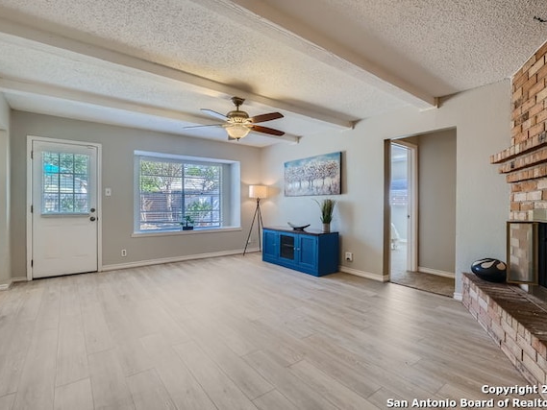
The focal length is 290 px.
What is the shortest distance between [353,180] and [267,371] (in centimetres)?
320

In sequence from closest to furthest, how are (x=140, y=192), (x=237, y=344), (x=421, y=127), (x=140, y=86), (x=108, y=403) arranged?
(x=108, y=403) → (x=237, y=344) → (x=140, y=86) → (x=421, y=127) → (x=140, y=192)

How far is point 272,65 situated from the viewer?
2558mm

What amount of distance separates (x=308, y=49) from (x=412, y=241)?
3.67 meters

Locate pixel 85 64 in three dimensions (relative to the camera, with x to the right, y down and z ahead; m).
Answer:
(-1.71, -1.27, 2.52)

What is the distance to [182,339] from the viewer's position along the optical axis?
87.7 inches

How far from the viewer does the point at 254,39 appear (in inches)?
84.7

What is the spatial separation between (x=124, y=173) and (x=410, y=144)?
4.61 metres

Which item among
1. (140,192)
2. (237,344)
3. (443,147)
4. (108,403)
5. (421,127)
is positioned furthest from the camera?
(140,192)

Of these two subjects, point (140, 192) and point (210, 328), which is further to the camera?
point (140, 192)

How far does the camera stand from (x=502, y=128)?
2.92 metres

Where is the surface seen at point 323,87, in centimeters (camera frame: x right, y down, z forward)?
(54, -127, 310)

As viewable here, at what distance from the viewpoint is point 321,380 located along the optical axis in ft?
5.73

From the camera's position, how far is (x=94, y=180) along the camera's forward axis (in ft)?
14.2

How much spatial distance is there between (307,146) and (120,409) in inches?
177

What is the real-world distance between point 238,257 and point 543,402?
448 centimetres

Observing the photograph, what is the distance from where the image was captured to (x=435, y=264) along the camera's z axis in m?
4.47

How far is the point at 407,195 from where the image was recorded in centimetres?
471

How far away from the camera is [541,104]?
2.33m

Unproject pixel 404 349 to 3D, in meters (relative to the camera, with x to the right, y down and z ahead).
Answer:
(0.96, 1.06, 2.13)

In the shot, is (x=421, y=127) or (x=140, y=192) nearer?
(x=421, y=127)

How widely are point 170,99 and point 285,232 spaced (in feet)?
8.79

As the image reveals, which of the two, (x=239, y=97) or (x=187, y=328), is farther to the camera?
(x=239, y=97)
